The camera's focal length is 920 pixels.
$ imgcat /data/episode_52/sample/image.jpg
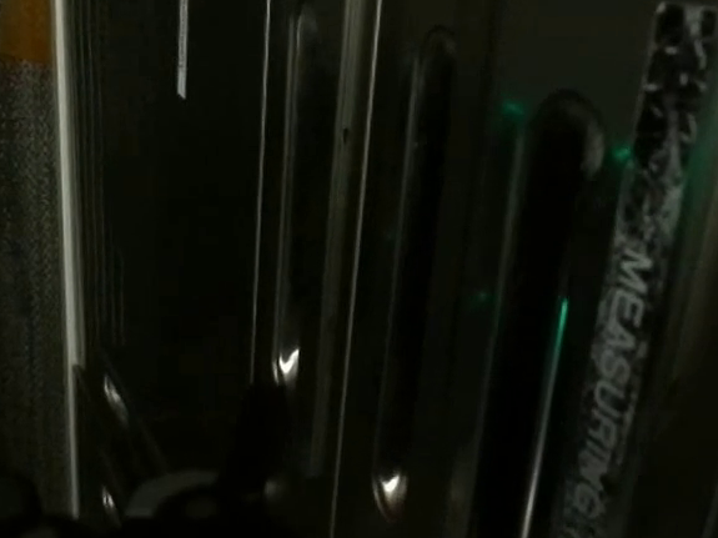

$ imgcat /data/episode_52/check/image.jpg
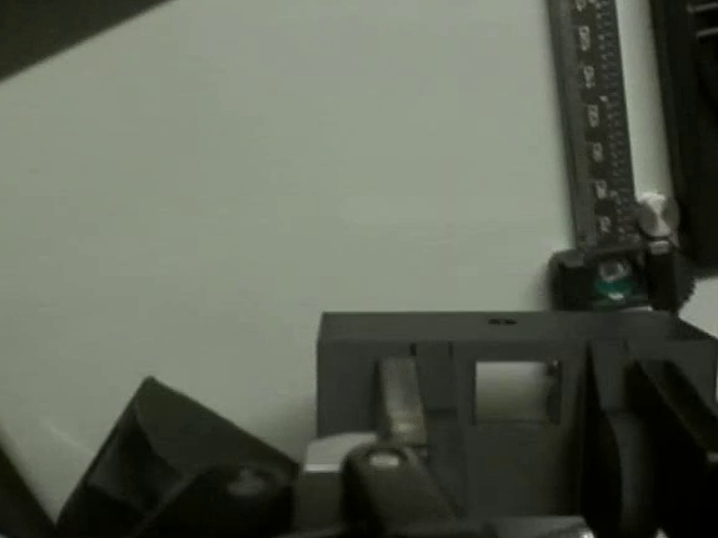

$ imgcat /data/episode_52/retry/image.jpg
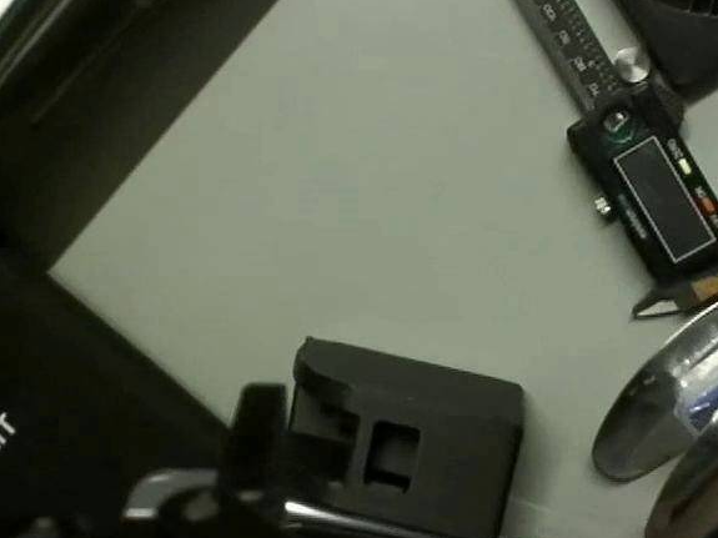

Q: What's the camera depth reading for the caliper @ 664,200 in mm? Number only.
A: 300
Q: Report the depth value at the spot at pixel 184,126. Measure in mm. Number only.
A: 332
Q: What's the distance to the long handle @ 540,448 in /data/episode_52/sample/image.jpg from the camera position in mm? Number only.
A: 173
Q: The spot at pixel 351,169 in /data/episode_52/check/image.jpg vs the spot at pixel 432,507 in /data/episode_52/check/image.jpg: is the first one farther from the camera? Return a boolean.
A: true
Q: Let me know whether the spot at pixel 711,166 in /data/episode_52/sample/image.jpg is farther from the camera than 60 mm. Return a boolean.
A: true
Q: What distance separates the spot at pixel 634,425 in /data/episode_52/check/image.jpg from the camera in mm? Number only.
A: 166
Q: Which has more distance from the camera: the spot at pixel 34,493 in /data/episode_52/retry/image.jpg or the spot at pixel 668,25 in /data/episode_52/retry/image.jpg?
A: spot at pixel 34,493 in /data/episode_52/retry/image.jpg
